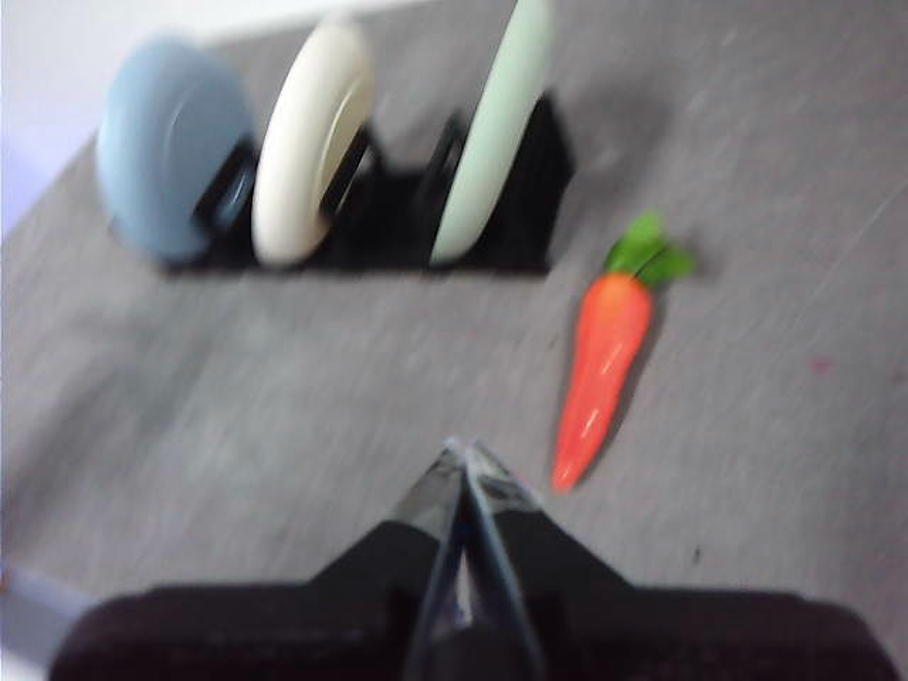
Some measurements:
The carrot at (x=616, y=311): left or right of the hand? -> I'm going with right.
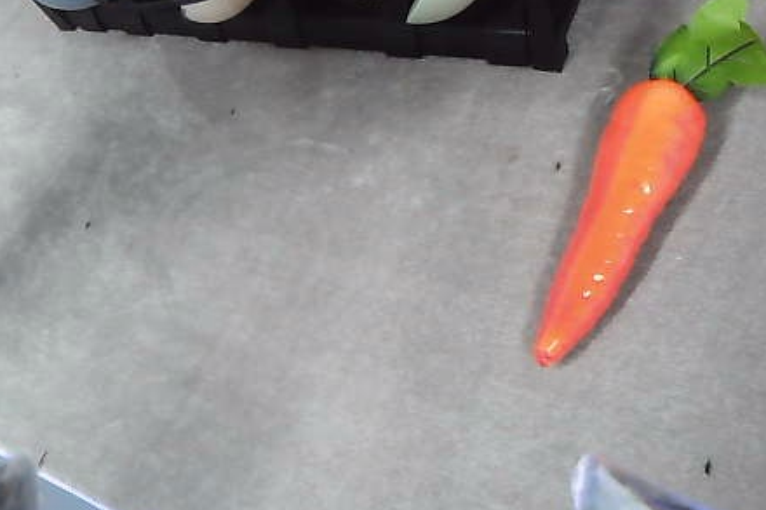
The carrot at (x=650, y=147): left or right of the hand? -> I'm going with right.
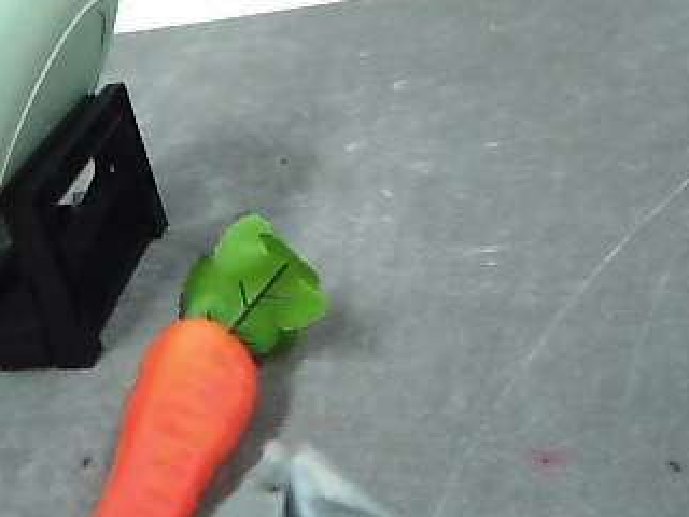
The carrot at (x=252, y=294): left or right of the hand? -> I'm going with left.
